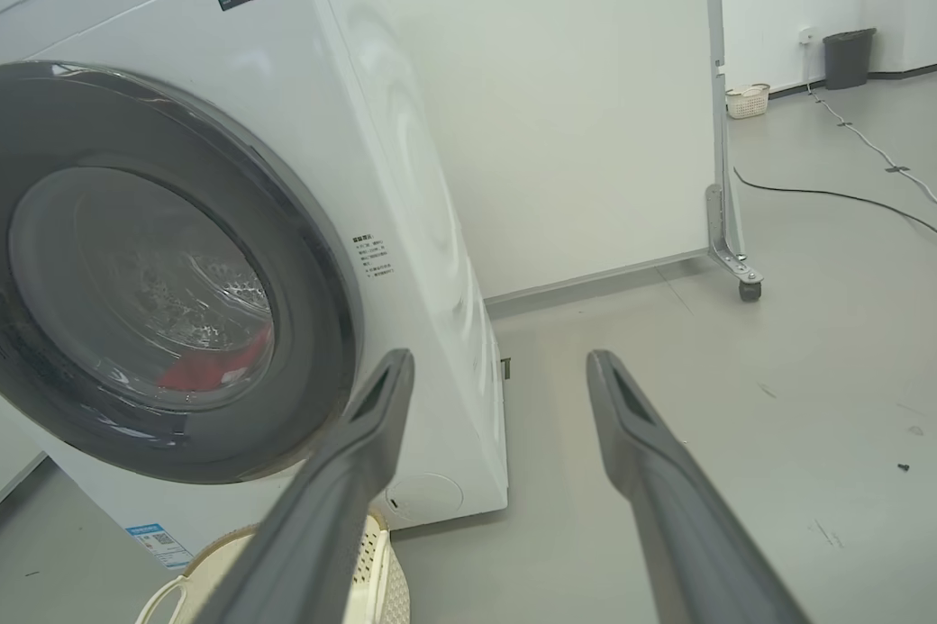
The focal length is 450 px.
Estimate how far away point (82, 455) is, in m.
0.565
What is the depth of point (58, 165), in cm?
39.6
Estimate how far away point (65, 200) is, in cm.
44.2
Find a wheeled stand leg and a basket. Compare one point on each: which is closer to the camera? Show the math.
Wheeled stand leg: pixel (720, 251), depth ≈ 100.7 cm
Basket: pixel (748, 100), depth ≈ 221.1 cm
Compare the depths: 100.7 < 221.1
Answer: wheeled stand leg
